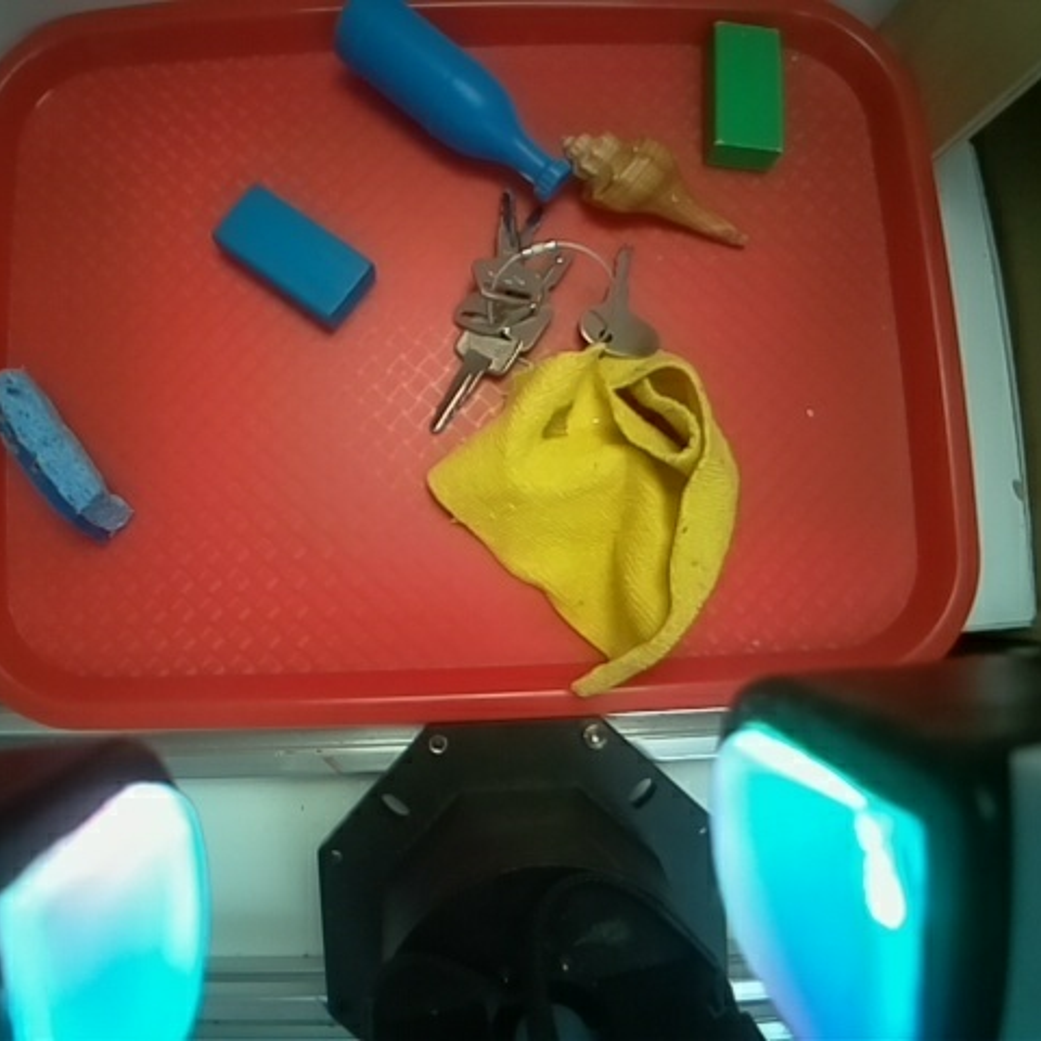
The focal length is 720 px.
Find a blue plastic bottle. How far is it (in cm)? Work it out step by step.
Pixel: (391, 44)
Opposite edges: (425, 129), (478, 66)
Size in the image = sqrt((478 - 425)**2 + (129 - 66)**2) = 82 px
Physical size ~ 3.2 cm
Depth = focal length * physical size / size in the image = 720 * 3.2 / 82 = 28.1 cm
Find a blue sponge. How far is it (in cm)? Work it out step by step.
Pixel: (24, 417)
Opposite edges: (28, 473), (75, 438)
Size in the image = sqrt((75 - 28)**2 + (473 - 438)**2) = 59 px
Physical size ~ 2.2 cm
Depth = focal length * physical size / size in the image = 720 * 2.2 / 59 = 26.8 cm
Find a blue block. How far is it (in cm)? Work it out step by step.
Pixel: (265, 233)
Opposite edges: (232, 210), (359, 300)
Size in the image = sqrt((359 - 232)**2 + (300 - 210)**2) = 156 px
Physical size ~ 6.4 cm
Depth = focal length * physical size / size in the image = 720 * 6.4 / 156 = 29.5 cm
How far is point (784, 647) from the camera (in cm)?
28.9
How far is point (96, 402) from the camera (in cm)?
29.4
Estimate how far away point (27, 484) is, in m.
0.29
